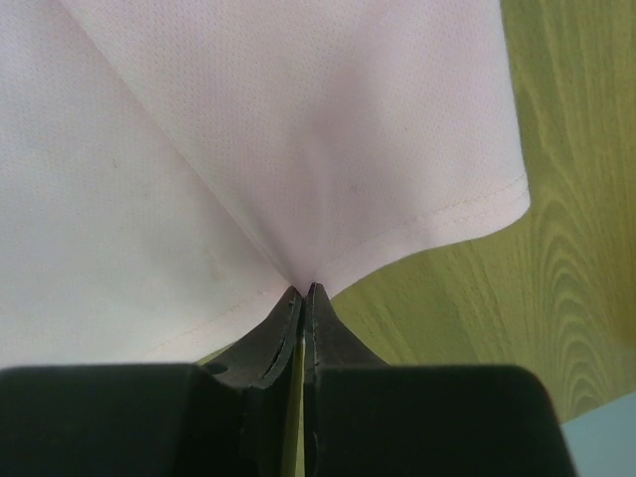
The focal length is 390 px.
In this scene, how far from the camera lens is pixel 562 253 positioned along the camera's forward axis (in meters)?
0.193

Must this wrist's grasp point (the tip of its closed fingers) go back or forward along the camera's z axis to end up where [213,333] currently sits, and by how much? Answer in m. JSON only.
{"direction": "forward", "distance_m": 0.022}

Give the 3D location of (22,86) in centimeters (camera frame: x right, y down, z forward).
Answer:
(-8.3, -4.3, 10.9)

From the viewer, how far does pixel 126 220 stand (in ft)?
0.446

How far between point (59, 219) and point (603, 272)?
0.829 ft

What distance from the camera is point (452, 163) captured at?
0.141m

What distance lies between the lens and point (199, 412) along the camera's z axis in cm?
3.4

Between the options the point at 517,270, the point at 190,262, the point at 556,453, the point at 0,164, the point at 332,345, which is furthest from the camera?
the point at 517,270

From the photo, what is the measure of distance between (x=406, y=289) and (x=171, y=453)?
164mm

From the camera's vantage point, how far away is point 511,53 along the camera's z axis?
13.2 centimetres

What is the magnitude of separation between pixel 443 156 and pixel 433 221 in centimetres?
2.7

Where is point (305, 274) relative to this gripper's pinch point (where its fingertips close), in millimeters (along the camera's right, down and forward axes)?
(-1, -6, 9)

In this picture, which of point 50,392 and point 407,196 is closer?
point 50,392

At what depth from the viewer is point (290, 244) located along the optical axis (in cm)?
15.0

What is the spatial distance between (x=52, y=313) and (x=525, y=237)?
0.204 metres

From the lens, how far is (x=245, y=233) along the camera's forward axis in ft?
0.481

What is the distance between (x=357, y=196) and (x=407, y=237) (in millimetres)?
29

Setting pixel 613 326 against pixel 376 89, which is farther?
pixel 613 326

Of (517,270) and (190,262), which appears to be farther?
(517,270)

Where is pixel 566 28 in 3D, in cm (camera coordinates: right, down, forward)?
(8.3, -7.2, 13.1)

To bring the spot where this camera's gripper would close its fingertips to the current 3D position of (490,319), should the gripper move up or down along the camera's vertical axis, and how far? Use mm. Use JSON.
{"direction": "down", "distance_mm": 23}

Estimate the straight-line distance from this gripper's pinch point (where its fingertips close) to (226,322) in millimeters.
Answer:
44

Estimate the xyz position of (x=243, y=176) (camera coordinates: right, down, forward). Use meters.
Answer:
(-0.025, -0.022, 0.132)

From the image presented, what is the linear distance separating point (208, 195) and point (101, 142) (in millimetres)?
36

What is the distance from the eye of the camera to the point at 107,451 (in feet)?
0.097

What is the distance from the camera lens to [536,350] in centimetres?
23.6

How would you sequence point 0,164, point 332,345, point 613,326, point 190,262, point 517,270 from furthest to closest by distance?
point 613,326 > point 517,270 > point 190,262 > point 0,164 > point 332,345
